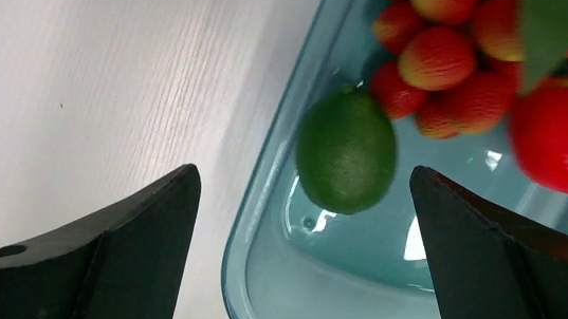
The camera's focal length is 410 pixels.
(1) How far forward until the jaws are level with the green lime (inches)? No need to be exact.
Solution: 3 in.
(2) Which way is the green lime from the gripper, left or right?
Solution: Right.
